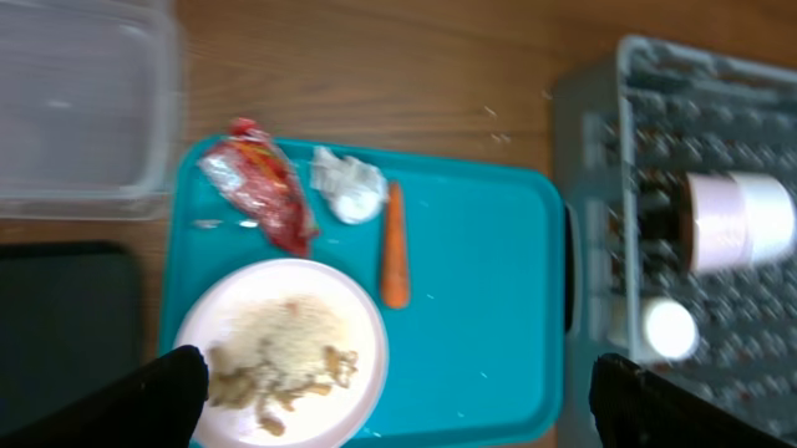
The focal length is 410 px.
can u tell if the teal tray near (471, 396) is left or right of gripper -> right
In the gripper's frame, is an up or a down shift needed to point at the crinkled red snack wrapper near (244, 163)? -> down
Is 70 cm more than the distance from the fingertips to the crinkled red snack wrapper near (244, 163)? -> Yes.
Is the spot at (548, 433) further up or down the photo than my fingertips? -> Down.
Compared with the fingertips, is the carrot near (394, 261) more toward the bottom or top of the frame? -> Top.
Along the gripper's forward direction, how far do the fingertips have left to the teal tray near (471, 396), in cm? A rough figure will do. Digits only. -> 24
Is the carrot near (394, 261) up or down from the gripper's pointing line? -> down
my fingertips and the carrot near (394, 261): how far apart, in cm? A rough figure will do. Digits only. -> 30
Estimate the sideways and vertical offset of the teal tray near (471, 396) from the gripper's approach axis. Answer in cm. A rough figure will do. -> 8 to the right / 29 down
